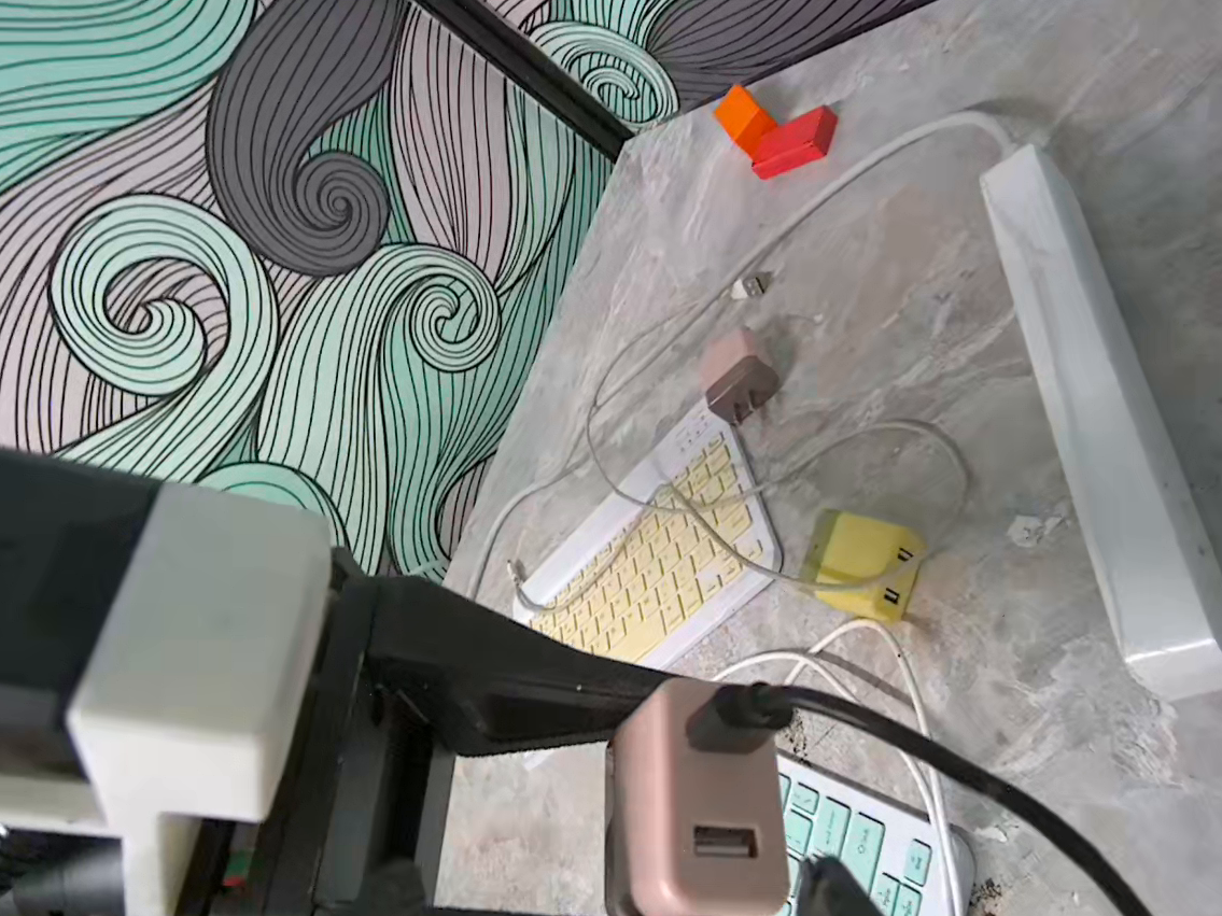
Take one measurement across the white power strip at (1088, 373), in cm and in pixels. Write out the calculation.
Actual size: about 21.4 cm
Opposite edges: (1012, 151), (1200, 696)
Apparent size = sqrt((1200 - 1012)^2 + (696 - 151)^2) = 577 px
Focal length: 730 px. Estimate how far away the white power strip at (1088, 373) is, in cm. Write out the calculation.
Depth = focal length * actual size / apparent size = 730 * 21.4 / 577 = 27.1 cm
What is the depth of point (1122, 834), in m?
0.241
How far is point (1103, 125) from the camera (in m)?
0.332
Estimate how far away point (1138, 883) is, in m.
0.233
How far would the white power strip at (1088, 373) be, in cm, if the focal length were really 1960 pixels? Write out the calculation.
Depth = focal length * actual size / apparent size = 1960 * 21.4 / 577 = 72.7 cm
